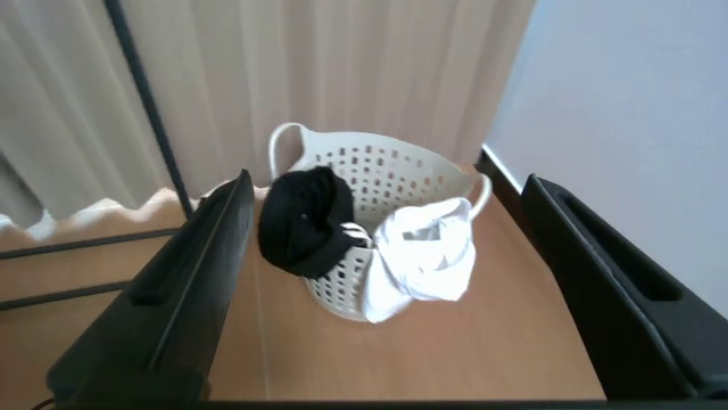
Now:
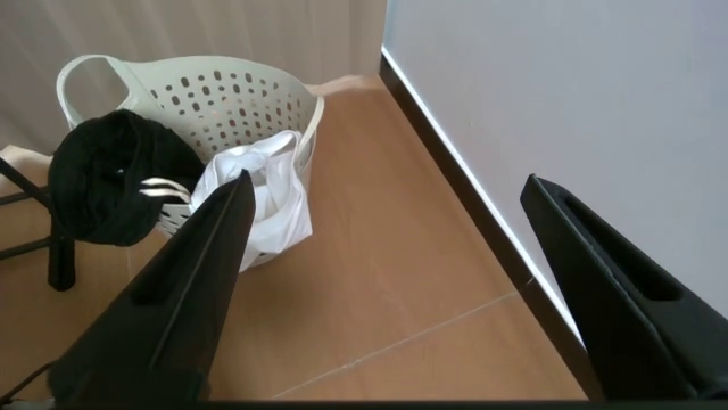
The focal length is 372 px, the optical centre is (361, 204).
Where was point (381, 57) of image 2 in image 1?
[481, 152]
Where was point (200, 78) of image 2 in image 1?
[354, 149]
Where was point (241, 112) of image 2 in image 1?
[376, 181]
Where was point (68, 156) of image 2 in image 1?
[277, 199]
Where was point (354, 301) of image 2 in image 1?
[469, 366]
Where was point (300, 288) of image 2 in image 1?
[417, 347]
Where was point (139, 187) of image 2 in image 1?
[341, 228]
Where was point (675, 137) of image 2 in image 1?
out of view
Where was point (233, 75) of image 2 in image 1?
[382, 150]
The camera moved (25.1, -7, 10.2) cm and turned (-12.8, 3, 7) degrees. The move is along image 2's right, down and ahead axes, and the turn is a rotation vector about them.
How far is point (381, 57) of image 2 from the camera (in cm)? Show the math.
Match in image 1: (481, 152)
Lens distortion: small
Without the rotation = (481, 152) rotated by (12.8, -3, -7) degrees = (454, 51)
Disparity in x = 454 - 381 = 73 px
Pixels from centre = 454 - 361 = 93 px
Depth = (focal length * move right - pixels from centre * move ahead) / disparity = (372 * 25.1 - 93 * 10.2) / 73 = (9337.2 - 948.6) / 73 = 8388.6 / 73 = 114.9 cm
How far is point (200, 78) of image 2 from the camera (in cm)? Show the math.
Match in image 1: (354, 149)
Lens distortion: small
Without the rotation = (354, 149) rotated by (12.8, -3, -7) degrees = (321, 62)
Disparity in x = 321 - 200 = 121 px
Pixels from centre = 321 - 361 = -40 px
Depth = (focal length * move right - pixels from centre * move ahead) / disparity = (372 * 25.1 - (-40) * 10.2) / 121 = (9337.2 - (-408)) / 121 = 9745.2 / 121 = 80.5 cm
